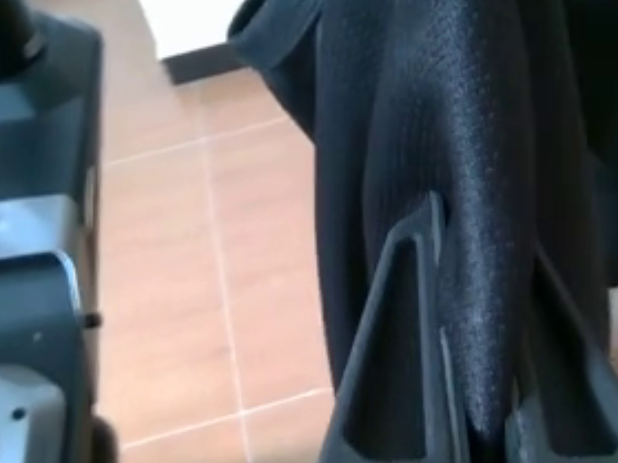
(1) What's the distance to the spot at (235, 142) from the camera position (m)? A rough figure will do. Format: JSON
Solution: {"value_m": 1.8}
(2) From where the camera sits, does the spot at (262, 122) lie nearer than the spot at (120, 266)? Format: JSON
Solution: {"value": false}
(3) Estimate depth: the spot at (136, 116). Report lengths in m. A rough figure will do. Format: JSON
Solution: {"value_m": 2.0}
